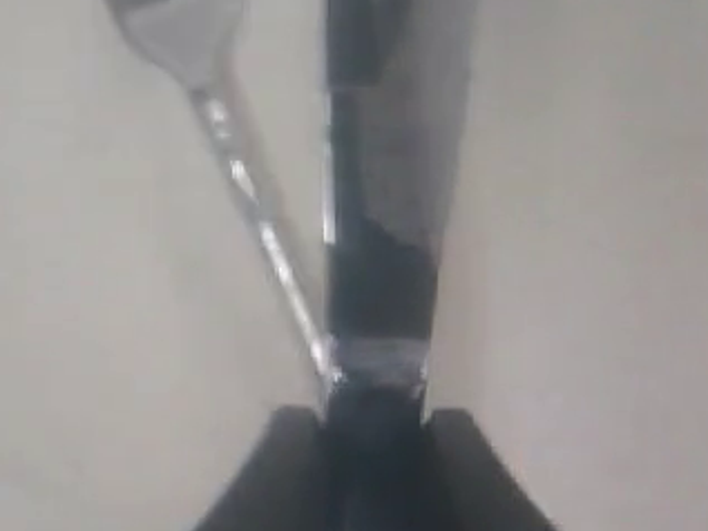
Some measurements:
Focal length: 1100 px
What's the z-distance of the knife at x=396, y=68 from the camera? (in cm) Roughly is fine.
~11 cm
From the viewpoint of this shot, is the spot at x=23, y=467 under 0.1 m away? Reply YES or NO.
NO
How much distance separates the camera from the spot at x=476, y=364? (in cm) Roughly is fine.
~22 cm
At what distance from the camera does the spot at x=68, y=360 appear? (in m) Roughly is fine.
~0.23 m
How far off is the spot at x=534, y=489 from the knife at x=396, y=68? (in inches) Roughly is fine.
~5 in
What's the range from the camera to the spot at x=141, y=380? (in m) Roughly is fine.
~0.23 m
